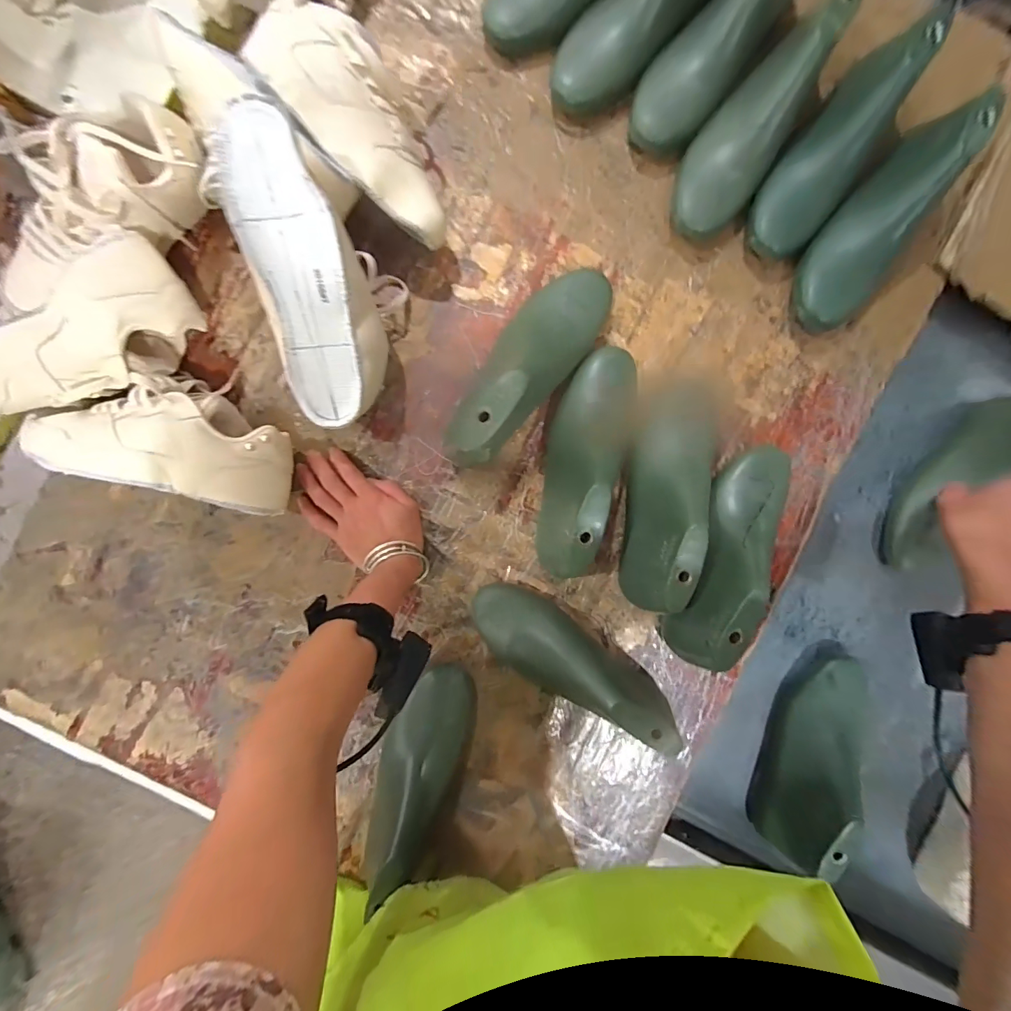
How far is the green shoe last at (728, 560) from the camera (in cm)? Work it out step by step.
Edges: (777, 448), (693, 665)
Physical span ≈ 24.9 cm
Span in the image = sqrt((777 - 693)^2 + (665 - 448)^2) = 233 px
Focal length ≈ 440 px
Distance = focal length * physical span / span in the image = 440 * 24.9 / 233 = 47.0 cm
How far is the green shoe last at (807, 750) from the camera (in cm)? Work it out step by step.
Edges: (848, 654), (791, 862)
Physical span ≈ 25.0 cm
Span in the image = sqrt((848 - 791)^2 + (862 - 654)^2) = 216 px
Distance = focal length * physical span / span in the image = 440 * 25.0 / 216 = 50.9 cm
